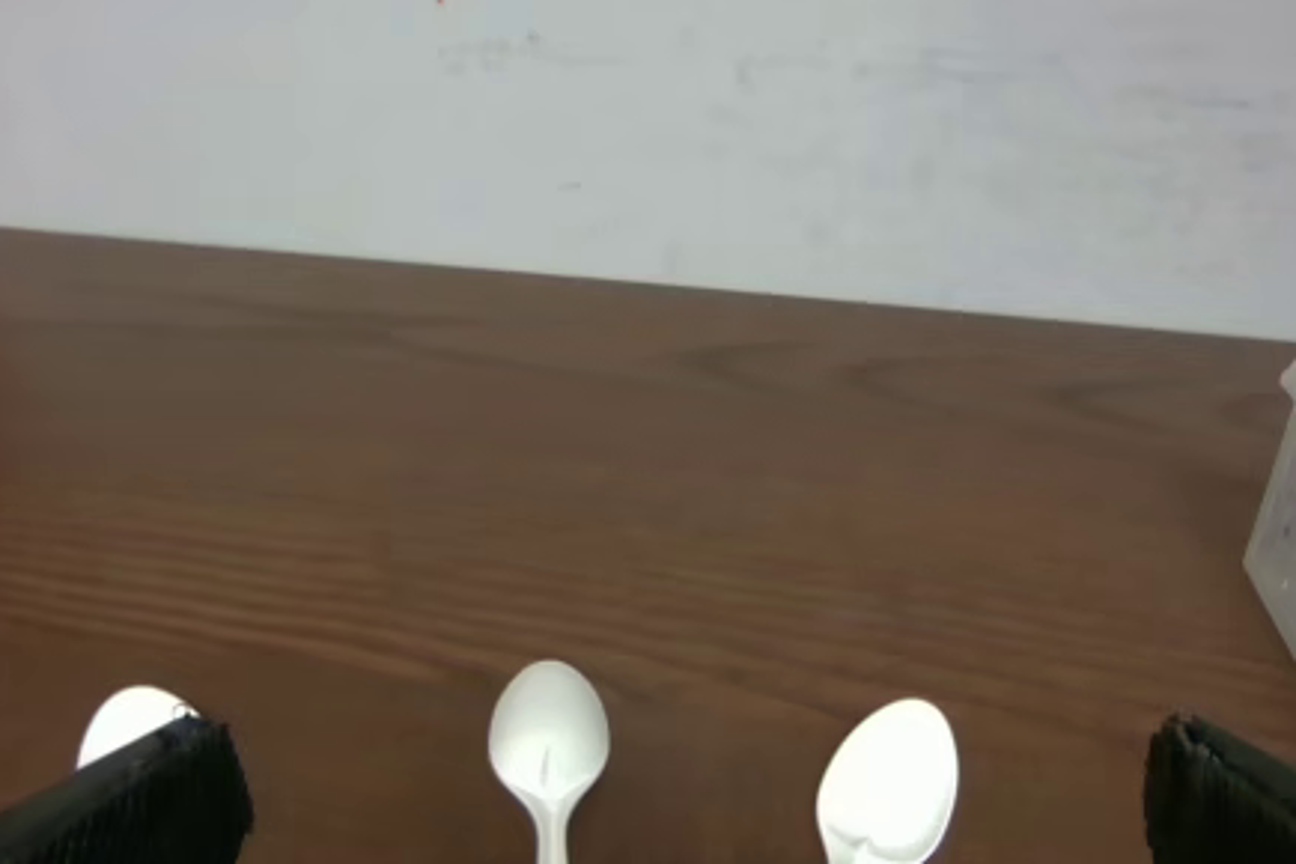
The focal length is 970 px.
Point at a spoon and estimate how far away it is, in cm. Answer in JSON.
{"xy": [886, 799], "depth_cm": 27.9}
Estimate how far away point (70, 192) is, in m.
0.626
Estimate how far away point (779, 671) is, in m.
0.337
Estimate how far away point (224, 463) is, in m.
0.424
